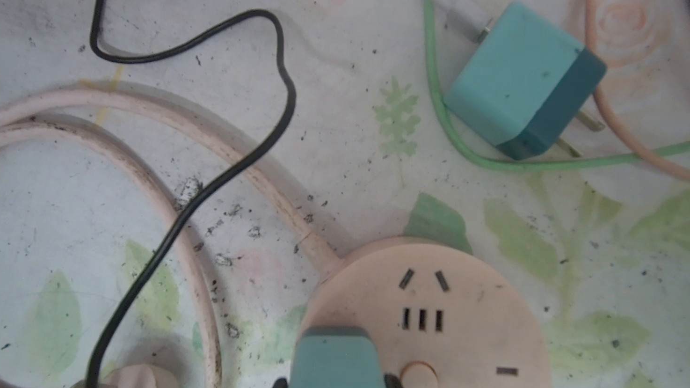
What's the range from the camera to the teal plug block located at (525, 84)?
A: 4.7 inches B: 2.8 inches C: 1.7 inches
Answer:
A
How wide does the teal plug block located at (525, 84) measure?
A: 1.2 inches B: 1.7 inches
Answer:
B
